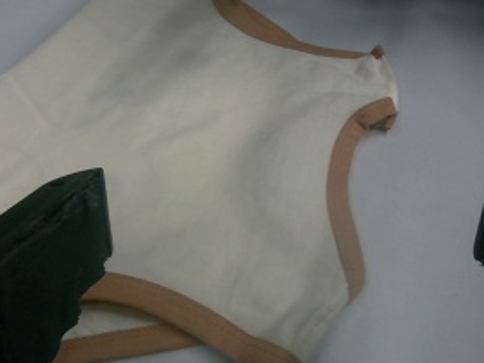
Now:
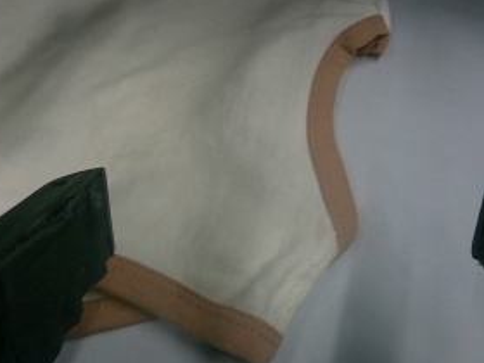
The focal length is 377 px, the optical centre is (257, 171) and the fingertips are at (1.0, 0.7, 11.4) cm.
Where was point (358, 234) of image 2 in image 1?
[366, 285]
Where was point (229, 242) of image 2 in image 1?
[263, 287]
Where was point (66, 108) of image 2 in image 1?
[125, 159]
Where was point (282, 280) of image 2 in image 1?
[305, 321]
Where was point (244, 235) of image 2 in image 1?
[275, 282]
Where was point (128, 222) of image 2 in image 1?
[181, 263]
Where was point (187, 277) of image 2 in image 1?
[229, 313]
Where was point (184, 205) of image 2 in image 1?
[226, 253]
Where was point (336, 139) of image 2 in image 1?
[350, 203]
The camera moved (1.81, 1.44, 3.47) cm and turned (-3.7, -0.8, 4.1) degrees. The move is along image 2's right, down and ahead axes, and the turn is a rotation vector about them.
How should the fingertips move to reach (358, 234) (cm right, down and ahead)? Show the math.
In image 1: (366, 285)
Lens distortion: small
Corrected for the turn = (366, 285) rotated by (3.7, 0.8, -4.1) degrees = (377, 251)
Parallax in x = 377 − 358 = 19 px
Pixels from centre = 377 − 257 = 120 px
Depth = (focal length × move right − pixels from centre × move ahead) / parallax = (377 × 1.81 − 120 × 3.47) / 19 = (682.37 − 416.4) / 19 = 265.97 / 19 = 14.0 cm
Right of the camera = (x − centre x) × depth / focal length = (358 − 257) × 14.0 / 377 = 3.8 cm
Down from the camera = (y − centre y) × depth / focal length = (234 − 171) × 14.0 / 377 = 2.3 cm
Offset = (right, down, depth) − fingertips = (3.8, 2.3, 14.0) − (1.0, 0.7, 11.4) = (2.8, 1.6, 2.6) cm
Between the fingers? no
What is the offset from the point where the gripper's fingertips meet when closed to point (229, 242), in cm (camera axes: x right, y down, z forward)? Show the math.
In image 1: (263, 287)
Lens distortion: small
Corrected for the turn = (263, 287) rotated by (3.7, 0.8, -4.1) degrees = (275, 260)
Parallax in x = 275 − 229 = 46 px
Pixels from centre = 275 − 257 = 18 px
Depth = (focal length × move right − pixels from centre × move ahead) / parallax = (377 × 1.81 − 18 × 3.47) / 46 = (682.37 − 62.46) / 46 = 619.91 / 46 = 13.5 cm
Right of the camera = (x − centre x) × depth / focal length = (229 − 257) × 13.5 / 377 = -1.0 cm
Down from the camera = (y − centre y) × depth / focal length = (242 − 171) × 13.5 / 377 = 2.5 cm
Offset = (right, down, depth) − fingertips = (-1.0, 2.5, 13.5) − (1.0, 0.7, 11.4) = (-2.0, 1.8, 2.1) cm
Between the fingers? no
